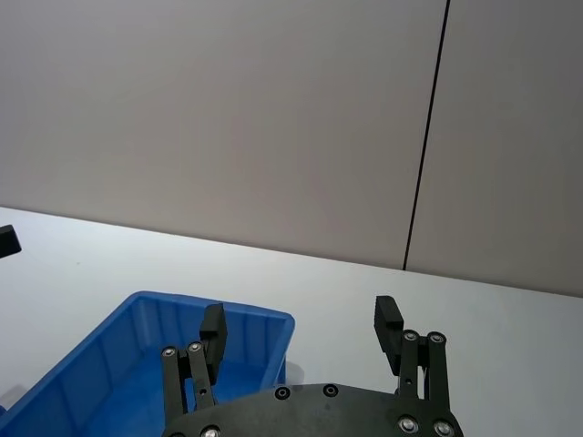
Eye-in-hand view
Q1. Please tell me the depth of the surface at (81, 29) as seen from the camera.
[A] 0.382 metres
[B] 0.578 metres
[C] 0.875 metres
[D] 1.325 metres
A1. B

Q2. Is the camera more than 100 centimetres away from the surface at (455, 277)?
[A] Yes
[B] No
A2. B

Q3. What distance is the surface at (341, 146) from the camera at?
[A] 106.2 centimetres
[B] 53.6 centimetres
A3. B

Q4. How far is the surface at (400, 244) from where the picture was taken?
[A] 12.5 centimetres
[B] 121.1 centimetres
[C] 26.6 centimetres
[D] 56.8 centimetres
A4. D

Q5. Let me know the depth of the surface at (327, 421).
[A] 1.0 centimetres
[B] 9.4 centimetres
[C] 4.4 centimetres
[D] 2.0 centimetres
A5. B

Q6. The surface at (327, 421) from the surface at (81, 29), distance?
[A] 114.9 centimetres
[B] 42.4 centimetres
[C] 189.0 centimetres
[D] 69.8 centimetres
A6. D

